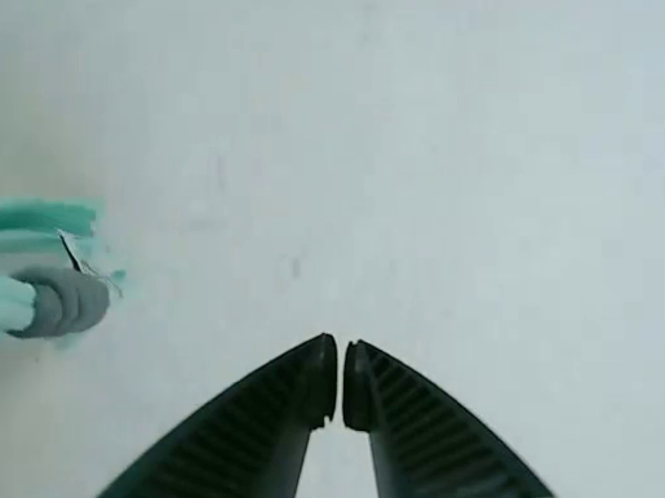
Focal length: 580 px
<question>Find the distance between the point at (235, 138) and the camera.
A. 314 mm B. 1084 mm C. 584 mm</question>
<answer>A</answer>
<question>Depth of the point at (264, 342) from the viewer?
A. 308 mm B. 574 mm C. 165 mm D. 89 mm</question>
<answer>A</answer>
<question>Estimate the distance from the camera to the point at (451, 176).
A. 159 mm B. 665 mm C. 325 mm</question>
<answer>C</answer>
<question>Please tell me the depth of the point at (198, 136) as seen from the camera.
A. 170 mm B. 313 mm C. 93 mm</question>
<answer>B</answer>
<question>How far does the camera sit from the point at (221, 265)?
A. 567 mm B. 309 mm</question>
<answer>B</answer>
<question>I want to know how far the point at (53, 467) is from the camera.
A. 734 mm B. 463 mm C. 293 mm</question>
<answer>C</answer>
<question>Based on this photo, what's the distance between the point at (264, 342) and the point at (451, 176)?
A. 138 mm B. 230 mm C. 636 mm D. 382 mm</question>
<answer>A</answer>
